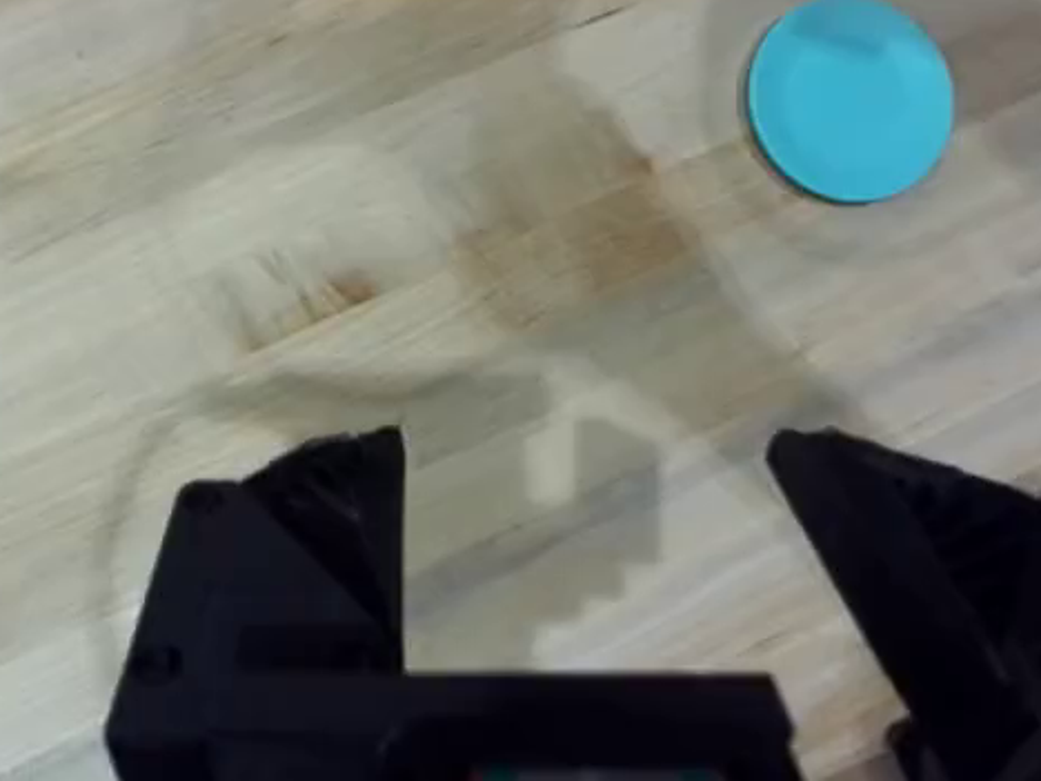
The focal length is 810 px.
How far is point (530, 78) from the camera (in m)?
0.437
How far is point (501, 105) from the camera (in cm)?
43.5
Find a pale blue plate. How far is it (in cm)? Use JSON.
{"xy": [848, 72], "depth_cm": 44.3}
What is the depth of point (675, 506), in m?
0.426
